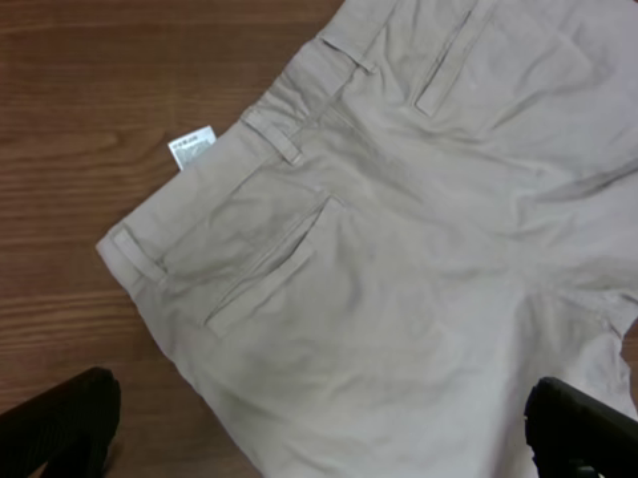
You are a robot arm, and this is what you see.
Query: Based on the image, should the gripper go right or left to steer clear of the shorts at (471, 191)?
(A) left (B) right
Result: (A) left
Query: Versus the small white tag at (186, 146), is the shorts at (471, 191) further right or further left in the image?
(A) right (B) left
Result: (A) right
Query: Would the fingertips stop short of the small white tag at (186, 146) with the gripper advancing 35 cm?
(A) Yes (B) No
Result: (B) No
